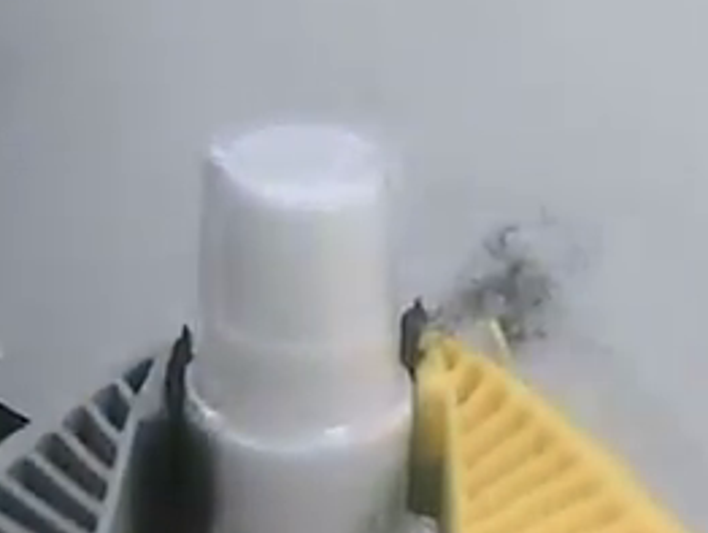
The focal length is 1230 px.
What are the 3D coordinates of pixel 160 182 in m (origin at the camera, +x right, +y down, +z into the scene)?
(-0.181, -0.079, 1.149)

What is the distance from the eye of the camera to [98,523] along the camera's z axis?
105mm

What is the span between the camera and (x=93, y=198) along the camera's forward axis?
3.900ft

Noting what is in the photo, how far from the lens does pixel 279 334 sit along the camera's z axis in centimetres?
12.0

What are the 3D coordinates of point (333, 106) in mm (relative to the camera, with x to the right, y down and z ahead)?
(-18, -138, 1055)

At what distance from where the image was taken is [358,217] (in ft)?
0.387

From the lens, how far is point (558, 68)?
932 millimetres

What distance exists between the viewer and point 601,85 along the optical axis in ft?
2.976

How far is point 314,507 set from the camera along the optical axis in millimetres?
126

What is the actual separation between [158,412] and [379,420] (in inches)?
0.88

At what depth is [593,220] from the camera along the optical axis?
88.7 cm

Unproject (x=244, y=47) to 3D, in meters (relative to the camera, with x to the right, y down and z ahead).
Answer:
(-0.103, -0.205, 1.137)

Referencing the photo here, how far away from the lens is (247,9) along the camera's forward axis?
1.147m

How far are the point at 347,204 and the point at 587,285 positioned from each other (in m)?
0.779

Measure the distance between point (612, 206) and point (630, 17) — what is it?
146 mm

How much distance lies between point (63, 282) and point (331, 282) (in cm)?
109.0

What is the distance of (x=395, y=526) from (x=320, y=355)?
23mm
